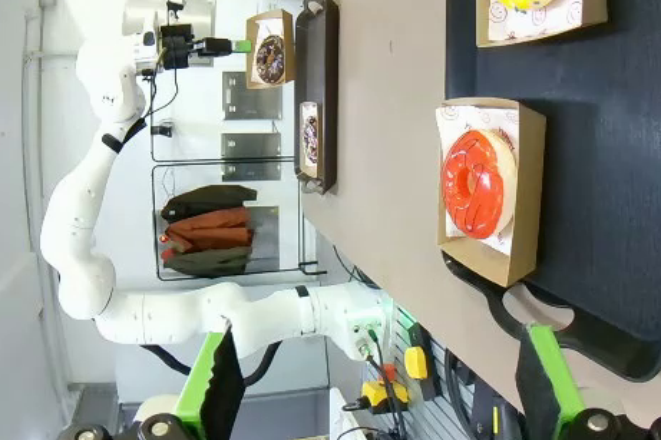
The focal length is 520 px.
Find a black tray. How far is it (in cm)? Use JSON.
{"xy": [326, 15], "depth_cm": 91.9}
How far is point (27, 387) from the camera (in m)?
3.036
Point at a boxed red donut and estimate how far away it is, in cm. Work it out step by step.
Pixel: (491, 136)
Edge pixels: (491, 98), (491, 280)
Apparent span = 280 - 98 = 182 px
Real span ≈ 15.3 cm
Depth = focal length × real span / apparent span = 520 × 15.3 / 182 = 43.7 cm
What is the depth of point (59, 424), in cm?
356.0
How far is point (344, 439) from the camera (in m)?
1.230
